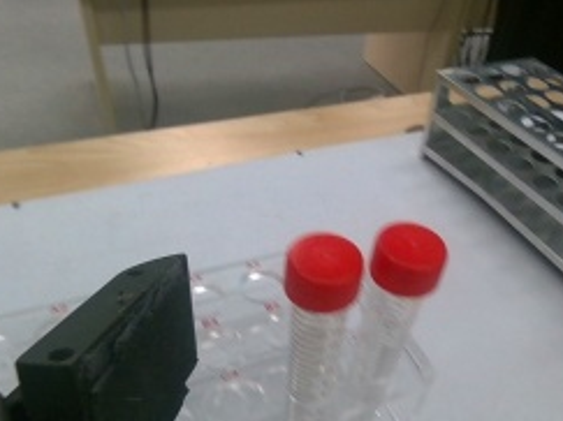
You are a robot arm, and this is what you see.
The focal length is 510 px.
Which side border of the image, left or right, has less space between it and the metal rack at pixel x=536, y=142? right
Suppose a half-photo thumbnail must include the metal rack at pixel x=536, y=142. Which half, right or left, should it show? right
